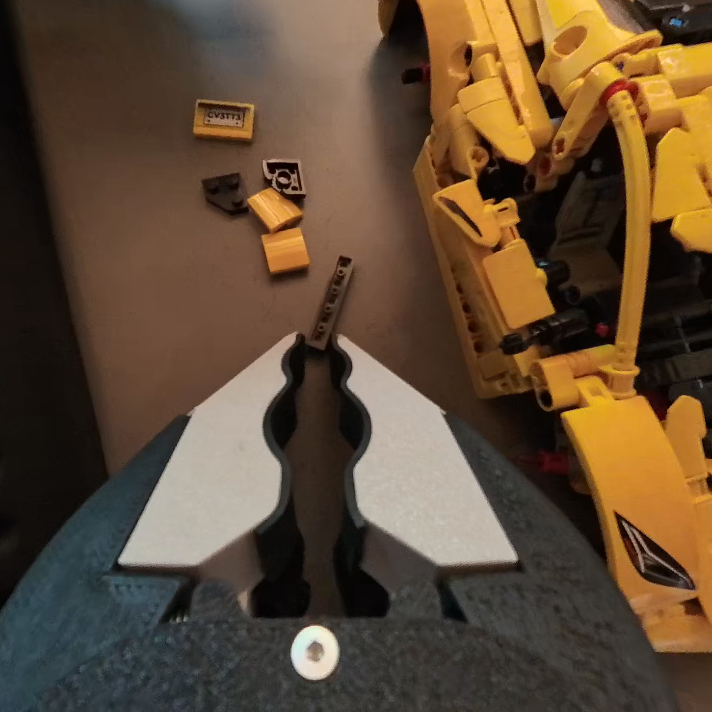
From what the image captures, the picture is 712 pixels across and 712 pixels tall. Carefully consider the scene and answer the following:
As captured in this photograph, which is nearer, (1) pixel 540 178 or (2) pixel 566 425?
(2) pixel 566 425

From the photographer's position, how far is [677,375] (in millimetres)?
123

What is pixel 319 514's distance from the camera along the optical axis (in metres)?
0.140

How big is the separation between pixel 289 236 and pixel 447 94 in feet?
0.235

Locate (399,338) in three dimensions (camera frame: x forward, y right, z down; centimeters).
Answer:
(16.0, 1.6, -0.6)

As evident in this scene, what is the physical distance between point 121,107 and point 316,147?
8.3 centimetres

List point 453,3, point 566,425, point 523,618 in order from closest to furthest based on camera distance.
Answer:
point 523,618, point 566,425, point 453,3

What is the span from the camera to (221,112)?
168mm

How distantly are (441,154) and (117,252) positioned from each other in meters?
0.128

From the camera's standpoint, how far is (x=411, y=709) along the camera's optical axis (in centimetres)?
4.3

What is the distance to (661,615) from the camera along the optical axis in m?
0.112

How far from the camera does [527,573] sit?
6.3 cm

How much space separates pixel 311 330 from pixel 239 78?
0.118 metres

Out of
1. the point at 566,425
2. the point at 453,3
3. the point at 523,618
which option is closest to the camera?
the point at 523,618

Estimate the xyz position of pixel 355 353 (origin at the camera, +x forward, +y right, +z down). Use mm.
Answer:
(121, -1, 0)

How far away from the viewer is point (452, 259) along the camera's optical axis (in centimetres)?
15.1

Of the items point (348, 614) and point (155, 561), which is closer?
point (155, 561)

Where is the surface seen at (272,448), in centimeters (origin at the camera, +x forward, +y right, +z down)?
(8.4, -1.9, 2.1)

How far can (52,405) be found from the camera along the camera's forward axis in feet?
0.399

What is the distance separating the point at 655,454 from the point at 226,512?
0.365 feet

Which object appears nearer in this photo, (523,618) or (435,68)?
(523,618)

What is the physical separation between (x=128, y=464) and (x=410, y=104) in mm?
185

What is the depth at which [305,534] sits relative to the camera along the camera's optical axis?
0.138m
